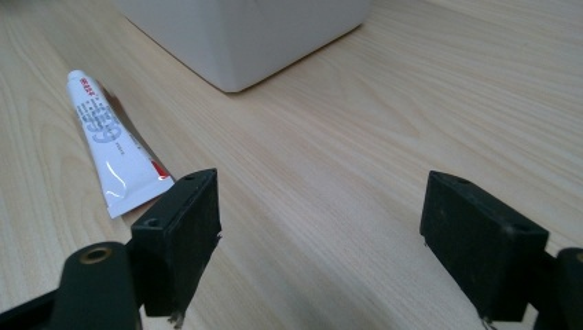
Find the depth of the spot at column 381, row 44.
Around 25.3 centimetres.
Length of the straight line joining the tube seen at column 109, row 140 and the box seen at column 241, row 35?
Around 10.0 centimetres.
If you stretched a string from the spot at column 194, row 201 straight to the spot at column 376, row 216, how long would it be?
Around 10.3 centimetres.
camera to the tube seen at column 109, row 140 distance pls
Around 17.3 centimetres.
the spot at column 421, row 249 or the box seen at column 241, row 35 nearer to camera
The spot at column 421, row 249.
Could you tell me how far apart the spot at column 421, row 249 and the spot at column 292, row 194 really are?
Around 6.9 centimetres.
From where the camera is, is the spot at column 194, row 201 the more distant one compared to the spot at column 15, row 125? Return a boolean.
False
